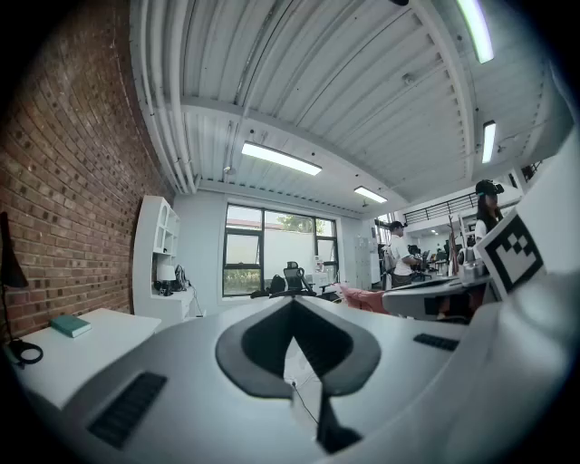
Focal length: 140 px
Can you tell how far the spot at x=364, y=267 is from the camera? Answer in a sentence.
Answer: Looking through the camera, the spot at x=364, y=267 is about 4.19 m away.
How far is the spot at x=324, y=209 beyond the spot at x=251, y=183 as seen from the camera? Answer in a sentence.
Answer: The depth of the spot at x=324, y=209 exceeds that of the spot at x=251, y=183 by 1.18 m.
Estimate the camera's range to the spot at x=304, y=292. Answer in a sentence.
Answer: The spot at x=304, y=292 is at a depth of 2.69 m.
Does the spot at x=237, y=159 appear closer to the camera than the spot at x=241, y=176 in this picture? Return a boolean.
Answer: true
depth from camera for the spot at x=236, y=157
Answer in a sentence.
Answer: The depth of the spot at x=236, y=157 is 2.01 m.
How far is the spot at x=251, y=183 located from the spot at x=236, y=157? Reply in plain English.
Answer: Straight-line distance, the spot at x=251, y=183 to the spot at x=236, y=157: 0.86 m.
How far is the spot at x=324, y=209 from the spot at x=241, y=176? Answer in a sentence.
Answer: Between the spot at x=324, y=209 and the spot at x=241, y=176, the distance is 2.54 m.
